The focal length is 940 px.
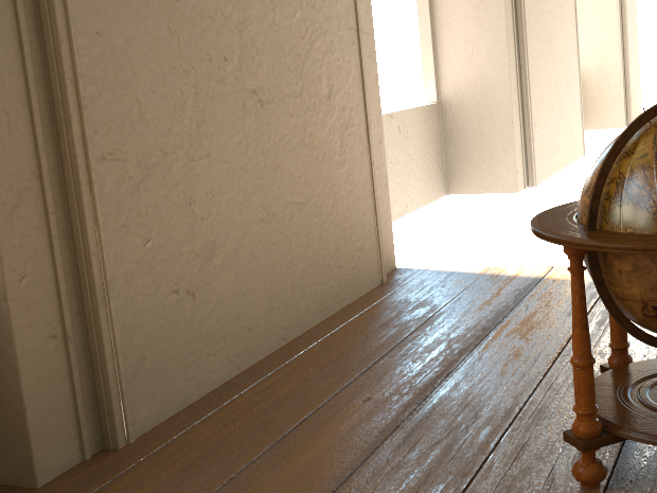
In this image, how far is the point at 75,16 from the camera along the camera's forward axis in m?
4.25

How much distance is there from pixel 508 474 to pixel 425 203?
721cm

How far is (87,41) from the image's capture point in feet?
14.2

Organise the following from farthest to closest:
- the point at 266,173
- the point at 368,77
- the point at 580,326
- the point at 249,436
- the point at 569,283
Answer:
the point at 368,77
the point at 569,283
the point at 266,173
the point at 249,436
the point at 580,326

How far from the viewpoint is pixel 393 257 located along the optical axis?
301 inches

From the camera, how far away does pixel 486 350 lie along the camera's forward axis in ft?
17.4

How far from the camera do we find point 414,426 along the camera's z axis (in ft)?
14.2

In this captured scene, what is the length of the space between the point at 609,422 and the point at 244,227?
262 cm

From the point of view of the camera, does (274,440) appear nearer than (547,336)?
Yes

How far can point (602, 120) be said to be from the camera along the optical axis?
18.0m

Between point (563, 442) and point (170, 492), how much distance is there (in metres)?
1.65

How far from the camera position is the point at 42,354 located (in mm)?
4214

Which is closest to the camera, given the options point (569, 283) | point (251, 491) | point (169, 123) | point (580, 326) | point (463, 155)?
point (580, 326)

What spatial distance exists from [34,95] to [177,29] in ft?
3.38

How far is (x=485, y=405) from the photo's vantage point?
176 inches

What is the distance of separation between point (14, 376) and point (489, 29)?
800 centimetres

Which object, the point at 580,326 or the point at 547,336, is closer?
the point at 580,326

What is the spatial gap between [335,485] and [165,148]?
1.95m

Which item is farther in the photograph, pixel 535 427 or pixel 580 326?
pixel 535 427

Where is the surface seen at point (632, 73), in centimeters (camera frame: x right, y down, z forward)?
(612, -348, 1840)

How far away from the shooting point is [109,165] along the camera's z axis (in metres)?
4.46

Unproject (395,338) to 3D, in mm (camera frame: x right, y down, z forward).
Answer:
(412, 561, 5735)

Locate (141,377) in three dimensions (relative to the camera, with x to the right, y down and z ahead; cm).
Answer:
(-89, 63, 466)
